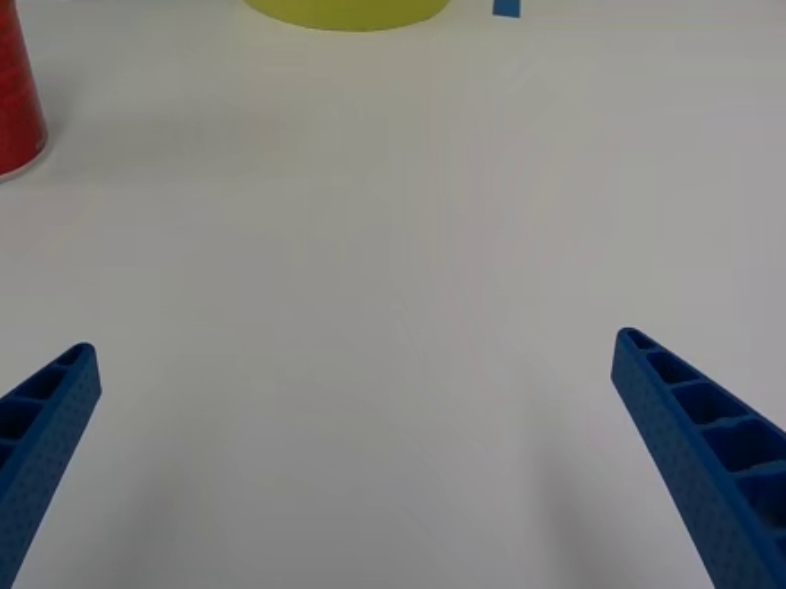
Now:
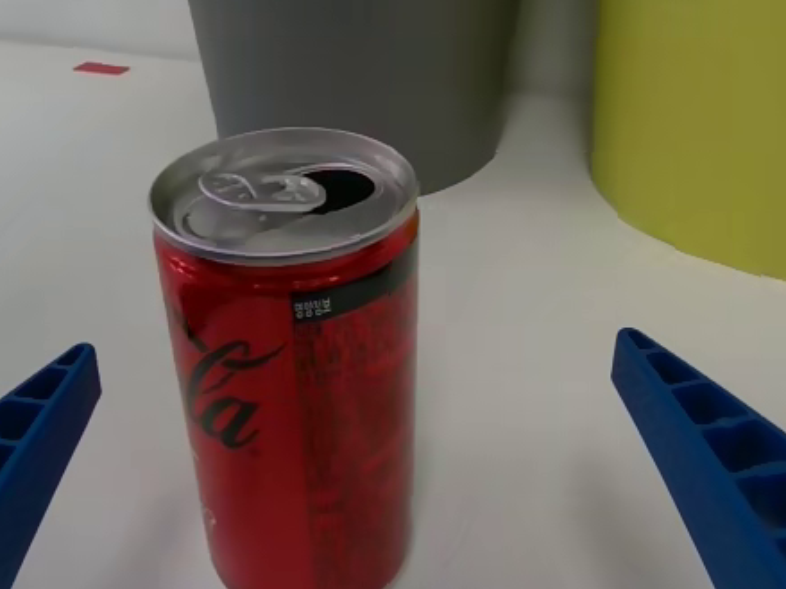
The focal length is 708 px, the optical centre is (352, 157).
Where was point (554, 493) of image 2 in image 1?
[134, 130]
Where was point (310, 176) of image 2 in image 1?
out of view
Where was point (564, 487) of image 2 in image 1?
[141, 127]
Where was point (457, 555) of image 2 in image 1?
[70, 156]
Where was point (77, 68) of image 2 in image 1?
out of view
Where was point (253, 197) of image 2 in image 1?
out of view
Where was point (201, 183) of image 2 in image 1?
out of view
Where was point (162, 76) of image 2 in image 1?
out of view
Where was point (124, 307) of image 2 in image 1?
out of view
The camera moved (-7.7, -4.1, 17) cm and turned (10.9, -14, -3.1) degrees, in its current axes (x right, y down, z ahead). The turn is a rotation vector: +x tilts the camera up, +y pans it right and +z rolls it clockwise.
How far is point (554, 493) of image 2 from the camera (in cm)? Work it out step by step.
Match in image 1: (134, 130)
Lens distortion: small
Corrected for the turn = (134, 130) rotated by (-10.9, 14, 3.1) degrees = (311, 258)
Disparity in x = 311 - 554 = -243 px
Pixels from centre = 311 - 352 = -41 px
Depth = (focal length * move right - pixels from centre * move ahead) / disparity = (708 * (-7.7) - (-41) * 17) / (-243) = (-5451.6 - (-697)) / (-243) = -4754.6 / (-243) = 19.6 cm
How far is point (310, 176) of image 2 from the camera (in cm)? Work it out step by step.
Match in image 1: out of view, so can't triangulate
Depth: about 14.4 cm
